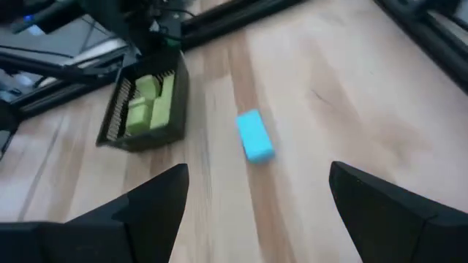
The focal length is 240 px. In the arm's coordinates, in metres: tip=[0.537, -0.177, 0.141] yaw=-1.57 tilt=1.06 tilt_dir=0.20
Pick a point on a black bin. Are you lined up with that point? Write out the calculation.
Black bin: at (163, 64)
Where the gripper would land if lowered vertically: (298, 242)
Error right in the picture ≈ -0.171 m
Error up in the picture ≈ 0.274 m
Picture right, in the arm's axes = (cos(yaw), sin(yaw)) = (cos(-1.57), sin(-1.57)) = (0.001, -1.000)
Picture up, in the arm's axes = (-sin(yaw), cos(yaw)) = (1.000, 0.001)
Move = error right * picture right + error up * picture up = -0.171 * (0.001, -1.000) + 0.274 * (1.000, 0.001) = (0.274, 0.171) m
New position = tip + move = (0.537, -0.177) + (0.274, 0.171) = (0.811, -0.006) m
Length of the move = sqrt(0.274^2 + 0.171^2) = 0.323 m
Lined up (within 0.02 m)? 0.323 >= 0.02, so no
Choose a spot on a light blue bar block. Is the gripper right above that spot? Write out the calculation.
Light blue bar block: at (259, 149)
Where the gripper would land if lowered vertically: (298, 242)
Error right in the picture ≈ -0.026 m
Error up in the picture ≈ 0.091 m
Picture right, in the arm's axes = (cos(yaw), sin(yaw)) = (cos(-1.57), sin(-1.57)) = (0.001, -1.000)
Picture up, in the arm's axes = (-sin(yaw), cos(yaw)) = (1.000, 0.001)
Move = error right * picture right + error up * picture up = -0.026 * (0.001, -1.000) + 0.091 * (1.000, 0.001) = (0.091, 0.026) m
New position = tip + move = (0.537, -0.177) + (0.091, 0.026) = (0.628, -0.151) m
Length of the move = sqrt(0.091^2 + 0.026^2) = 0.095 m
Lined up (within 0.02 m)? 0.095 >= 0.02, so no
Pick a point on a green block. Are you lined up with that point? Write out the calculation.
Green block: at (147, 83)
Where the gripper would land if lowered vertically: (298, 242)
Error right in the picture ≈ -0.198 m
Error up in the picture ≈ 0.244 m
Picture right, in the arm's axes = (cos(yaw), sin(yaw)) = (cos(-1.57), sin(-1.57)) = (0.001, -1.000)
Picture up, in the arm's axes = (-sin(yaw), cos(yaw)) = (1.000, 0.001)
Move = error right * picture right + error up * picture up = -0.198 * (0.001, -1.000) + 0.244 * (1.000, 0.001) = (0.244, 0.198) m
New position = tip + move = (0.537, -0.177) + (0.244, 0.198) = (0.781, 0.021) m
Length of the move = sqrt(0.244^2 + 0.198^2) = 0.314 m
Lined up (within 0.02 m)? 0.314 >= 0.02, so no
